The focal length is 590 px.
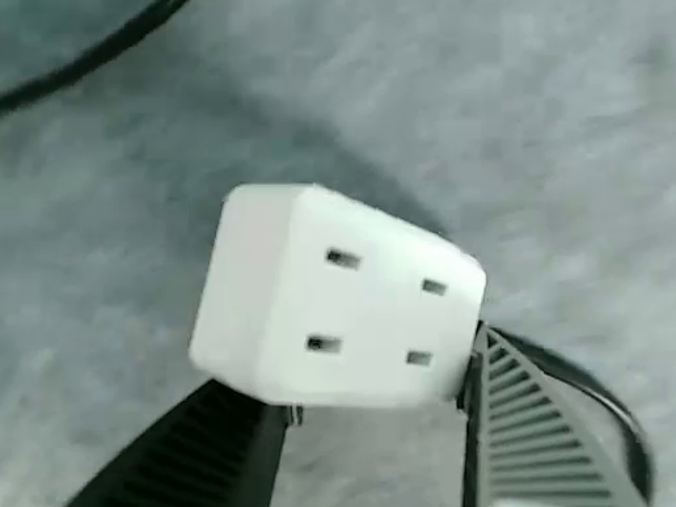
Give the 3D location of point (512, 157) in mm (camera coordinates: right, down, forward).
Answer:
(33, -18, 114)

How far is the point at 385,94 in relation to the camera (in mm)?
111

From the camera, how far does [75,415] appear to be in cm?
13.7

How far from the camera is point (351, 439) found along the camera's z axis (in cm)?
13.6

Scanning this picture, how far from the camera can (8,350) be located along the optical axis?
0.431 feet

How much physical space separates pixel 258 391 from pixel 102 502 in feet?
0.085

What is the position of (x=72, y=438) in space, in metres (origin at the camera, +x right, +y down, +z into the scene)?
(-0.063, 0.044, 0.140)

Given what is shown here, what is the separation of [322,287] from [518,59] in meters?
0.055

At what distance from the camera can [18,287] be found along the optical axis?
0.126 m

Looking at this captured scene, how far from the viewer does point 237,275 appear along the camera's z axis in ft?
0.311

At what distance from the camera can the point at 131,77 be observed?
110 mm

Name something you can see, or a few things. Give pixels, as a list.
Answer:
- white square socket block (334, 296)
- black cord (77, 66)

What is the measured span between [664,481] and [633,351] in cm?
3.8

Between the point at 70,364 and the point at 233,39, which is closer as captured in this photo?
the point at 233,39

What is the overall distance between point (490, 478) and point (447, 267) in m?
0.040

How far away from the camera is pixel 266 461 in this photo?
10.4cm
